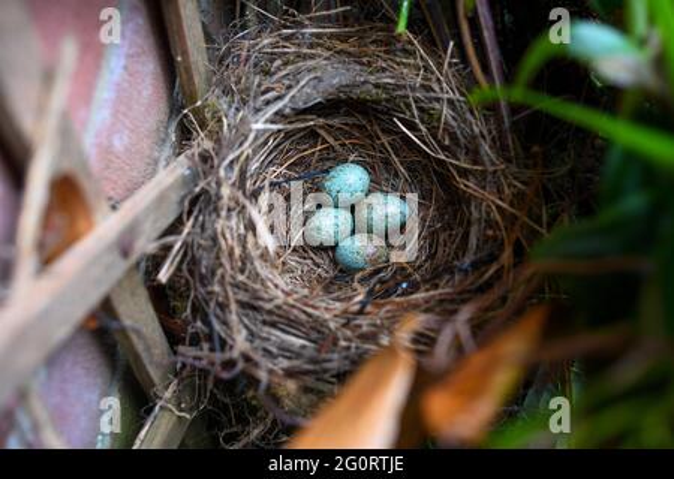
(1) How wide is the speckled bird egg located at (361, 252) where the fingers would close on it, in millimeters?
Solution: ~19 mm
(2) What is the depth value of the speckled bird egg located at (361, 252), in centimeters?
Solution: ~58.2 cm
